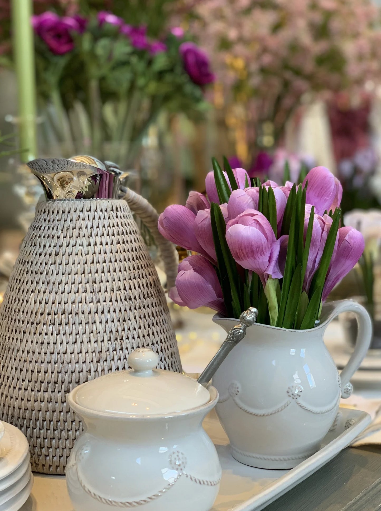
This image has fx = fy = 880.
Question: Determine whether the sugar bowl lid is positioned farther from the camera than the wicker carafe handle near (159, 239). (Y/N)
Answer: N

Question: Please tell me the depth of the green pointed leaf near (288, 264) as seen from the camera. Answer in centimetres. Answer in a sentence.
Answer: Relative to the camera, the green pointed leaf near (288, 264) sits at a depth of 70.9cm.

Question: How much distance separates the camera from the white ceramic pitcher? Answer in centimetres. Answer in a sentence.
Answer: From the look of it, the white ceramic pitcher is 71.6cm from the camera.

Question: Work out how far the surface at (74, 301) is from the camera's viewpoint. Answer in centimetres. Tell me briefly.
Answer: Measured from the camera, the surface at (74, 301) is 72.2cm away.

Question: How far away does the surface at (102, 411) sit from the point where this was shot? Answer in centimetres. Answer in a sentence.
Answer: From where the picture was taken, the surface at (102, 411) is about 60.9cm away.

